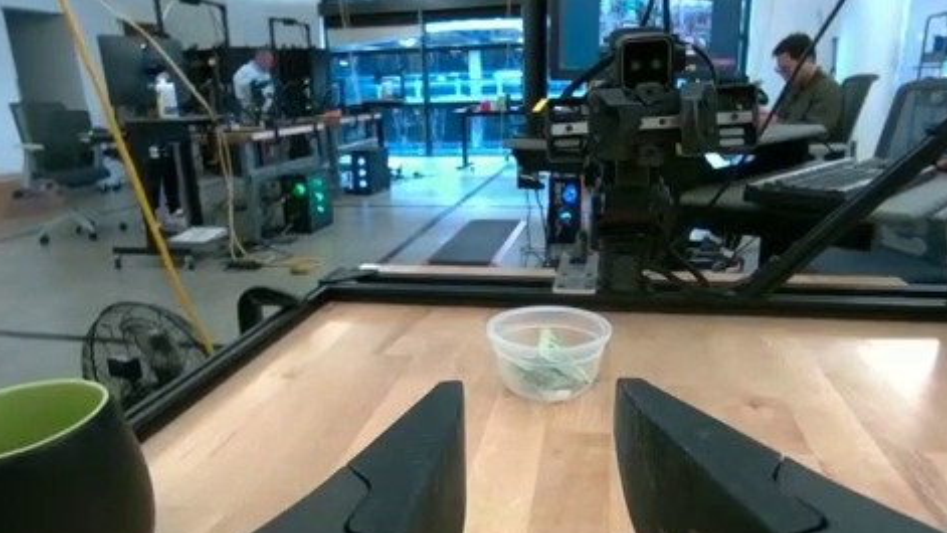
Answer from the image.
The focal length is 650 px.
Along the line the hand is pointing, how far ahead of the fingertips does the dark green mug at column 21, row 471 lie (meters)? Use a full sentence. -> Along where the gripper points, the separation between its tips and the dark green mug at column 21, row 471 is 0.139 m.
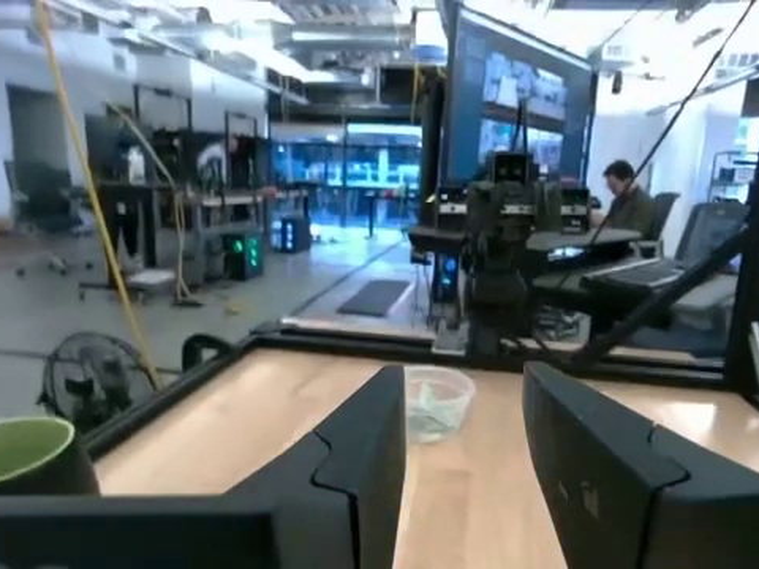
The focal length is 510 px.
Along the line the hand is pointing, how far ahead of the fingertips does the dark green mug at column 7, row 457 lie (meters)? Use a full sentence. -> Along where the gripper points, the separation between its tips and the dark green mug at column 7, row 457 is 0.177 m.
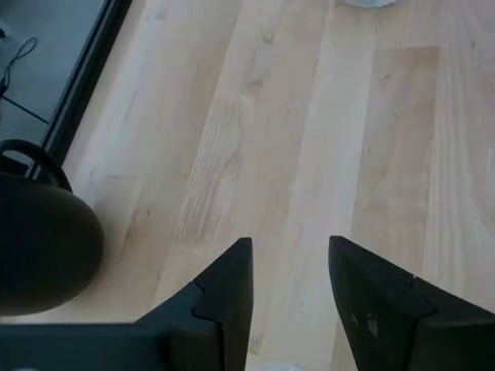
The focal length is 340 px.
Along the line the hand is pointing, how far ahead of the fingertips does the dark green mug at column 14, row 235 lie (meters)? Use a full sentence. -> Along where the gripper points, the separation between its tips and the dark green mug at column 14, row 235 is 0.089 m.
